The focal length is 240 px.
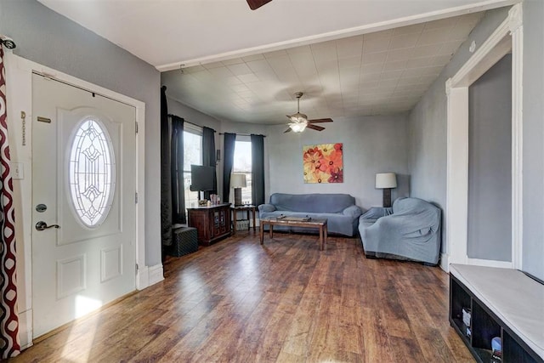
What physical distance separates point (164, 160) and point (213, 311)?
2.35 meters

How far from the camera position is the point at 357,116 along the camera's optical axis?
5.87m

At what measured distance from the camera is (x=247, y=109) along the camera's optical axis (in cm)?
516

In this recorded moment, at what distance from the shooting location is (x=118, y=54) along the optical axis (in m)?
2.45

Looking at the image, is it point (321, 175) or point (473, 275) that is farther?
point (321, 175)

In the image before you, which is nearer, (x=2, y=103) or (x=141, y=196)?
(x=2, y=103)

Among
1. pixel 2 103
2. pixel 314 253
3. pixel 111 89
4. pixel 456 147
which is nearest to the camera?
pixel 2 103

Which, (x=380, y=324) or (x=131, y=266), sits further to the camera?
(x=131, y=266)

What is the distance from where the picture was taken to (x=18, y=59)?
5.66 feet

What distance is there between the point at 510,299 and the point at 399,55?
278 centimetres

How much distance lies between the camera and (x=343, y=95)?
14.4 ft

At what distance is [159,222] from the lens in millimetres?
3023

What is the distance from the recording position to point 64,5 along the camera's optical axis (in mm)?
1880

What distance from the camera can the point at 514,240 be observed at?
5.95ft

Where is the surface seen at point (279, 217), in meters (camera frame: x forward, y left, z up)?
(5.36, -0.16, -0.80)

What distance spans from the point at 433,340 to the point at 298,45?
275 centimetres

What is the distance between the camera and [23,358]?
164 centimetres

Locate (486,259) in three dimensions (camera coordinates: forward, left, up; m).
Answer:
(2.96, -2.66, -0.97)

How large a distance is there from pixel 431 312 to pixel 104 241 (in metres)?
3.16

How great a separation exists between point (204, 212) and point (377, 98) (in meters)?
3.99

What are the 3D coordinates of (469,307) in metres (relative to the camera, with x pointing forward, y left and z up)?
(1.84, -1.52, -0.97)

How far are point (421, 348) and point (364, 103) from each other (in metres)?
4.29

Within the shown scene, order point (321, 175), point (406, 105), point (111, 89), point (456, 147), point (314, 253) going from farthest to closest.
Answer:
point (321, 175), point (406, 105), point (314, 253), point (456, 147), point (111, 89)
